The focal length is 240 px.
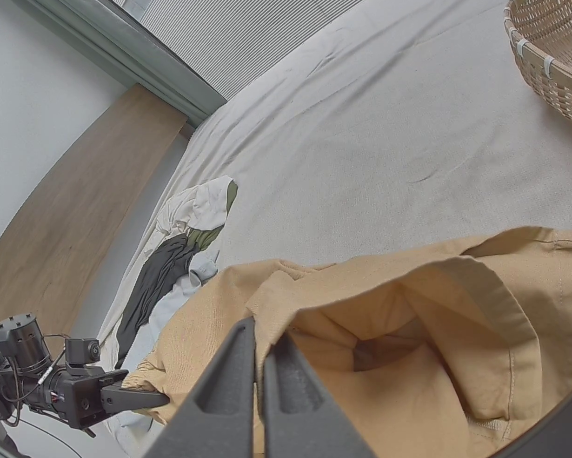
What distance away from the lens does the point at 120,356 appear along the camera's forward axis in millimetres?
440

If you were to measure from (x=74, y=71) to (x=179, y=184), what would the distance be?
38.60 inches

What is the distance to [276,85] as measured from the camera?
2.482 feet

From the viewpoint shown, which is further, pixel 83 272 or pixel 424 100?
pixel 83 272

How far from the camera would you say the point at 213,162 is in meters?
0.747

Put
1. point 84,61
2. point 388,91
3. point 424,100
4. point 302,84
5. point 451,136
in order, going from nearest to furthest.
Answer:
point 451,136 < point 424,100 < point 388,91 < point 302,84 < point 84,61

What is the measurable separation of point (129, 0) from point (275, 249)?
1.527 metres

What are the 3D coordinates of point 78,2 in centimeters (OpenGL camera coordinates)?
(-102.5, 111.0, -59.5)

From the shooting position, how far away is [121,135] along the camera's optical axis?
0.956 metres

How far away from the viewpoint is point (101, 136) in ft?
2.875

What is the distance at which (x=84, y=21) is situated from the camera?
0.687 meters

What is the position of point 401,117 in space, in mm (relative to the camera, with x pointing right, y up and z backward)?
(173, 157, -314)

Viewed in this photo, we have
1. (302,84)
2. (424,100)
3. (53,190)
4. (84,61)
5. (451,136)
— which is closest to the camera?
(451,136)

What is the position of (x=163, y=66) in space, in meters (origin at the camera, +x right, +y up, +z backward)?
(-0.636, 0.843, -0.984)

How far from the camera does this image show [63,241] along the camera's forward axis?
68.6 centimetres

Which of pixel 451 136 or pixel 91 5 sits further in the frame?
pixel 91 5

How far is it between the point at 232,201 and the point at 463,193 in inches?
17.44

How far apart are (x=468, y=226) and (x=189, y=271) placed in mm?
458

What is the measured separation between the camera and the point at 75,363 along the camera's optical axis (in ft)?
0.652

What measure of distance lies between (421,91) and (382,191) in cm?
18.2

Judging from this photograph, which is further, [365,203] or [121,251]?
[121,251]

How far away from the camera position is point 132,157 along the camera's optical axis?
983mm

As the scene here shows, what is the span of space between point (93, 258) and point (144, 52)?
104.0 cm
